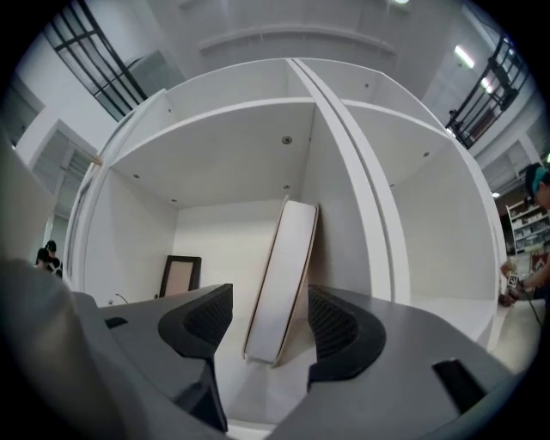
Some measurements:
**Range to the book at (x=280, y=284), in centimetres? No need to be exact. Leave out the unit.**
14

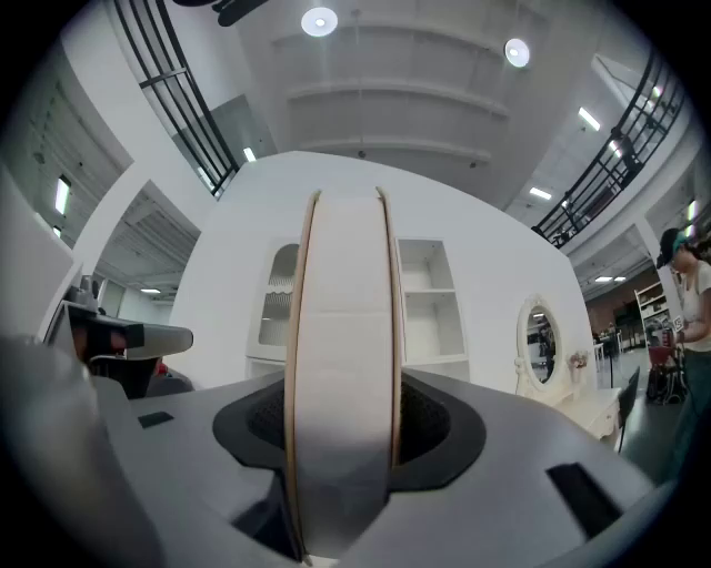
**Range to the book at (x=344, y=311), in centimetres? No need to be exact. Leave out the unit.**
8

